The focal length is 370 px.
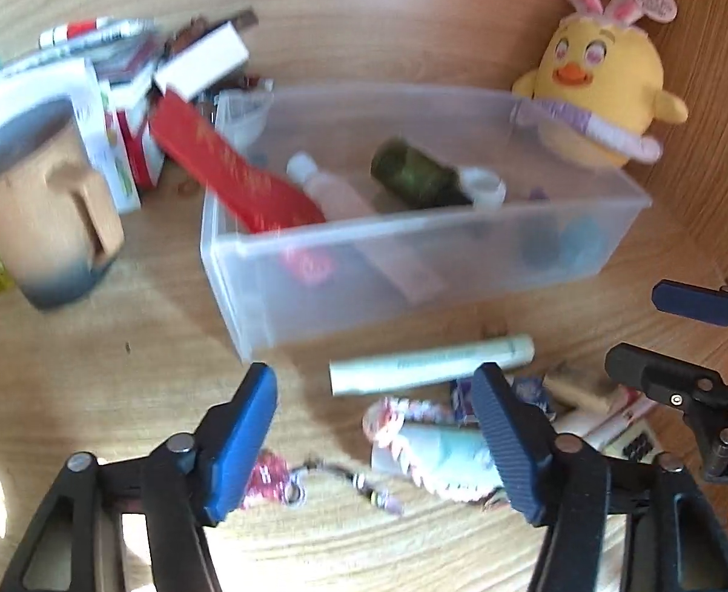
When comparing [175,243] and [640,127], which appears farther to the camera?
[640,127]

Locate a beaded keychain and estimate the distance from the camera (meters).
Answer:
(380, 497), 0.141 meters

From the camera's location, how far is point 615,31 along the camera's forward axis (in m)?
0.227

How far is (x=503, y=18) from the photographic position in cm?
30.2

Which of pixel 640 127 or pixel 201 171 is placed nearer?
pixel 201 171

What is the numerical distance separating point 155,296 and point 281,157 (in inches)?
5.63

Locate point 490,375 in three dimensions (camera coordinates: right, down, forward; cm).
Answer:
(3.7, 2.4, 10.4)

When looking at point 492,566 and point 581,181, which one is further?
point 581,181

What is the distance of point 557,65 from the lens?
0.286 metres

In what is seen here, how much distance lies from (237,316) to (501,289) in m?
0.149

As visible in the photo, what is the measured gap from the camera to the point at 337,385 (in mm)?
165

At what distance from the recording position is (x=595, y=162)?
218 mm

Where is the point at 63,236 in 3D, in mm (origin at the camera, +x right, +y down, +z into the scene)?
(-168, -30, 155)

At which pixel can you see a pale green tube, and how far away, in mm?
(429, 365), 172 mm

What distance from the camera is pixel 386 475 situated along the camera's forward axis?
150 millimetres

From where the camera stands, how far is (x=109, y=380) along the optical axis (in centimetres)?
16.4

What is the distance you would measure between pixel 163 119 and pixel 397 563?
0.654ft

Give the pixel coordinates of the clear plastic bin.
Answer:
(587, 241)

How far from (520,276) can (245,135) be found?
214mm

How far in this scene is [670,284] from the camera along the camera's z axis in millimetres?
157

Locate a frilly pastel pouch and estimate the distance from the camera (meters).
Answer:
(435, 453), 0.142 meters
